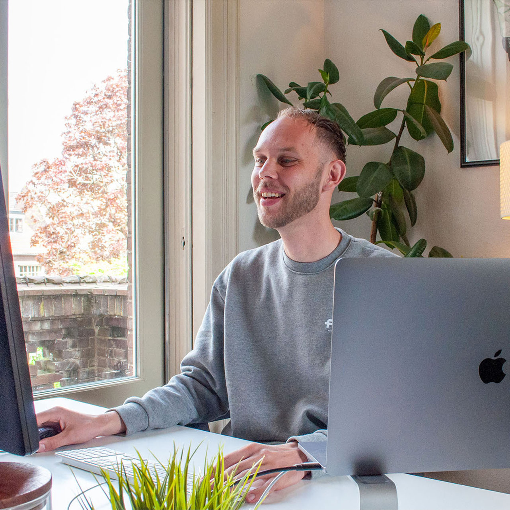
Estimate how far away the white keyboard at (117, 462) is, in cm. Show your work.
Opposite edges: (59, 451), (163, 481)
Physical size ≈ 18.6 cm
Size in the image = √((163 - 59)² + (481 - 451)²) = 108 px
Focal length ≈ 550 px
Depth = focal length × physical size / size in the image = 550 × 18.6 / 108 = 94.7 cm
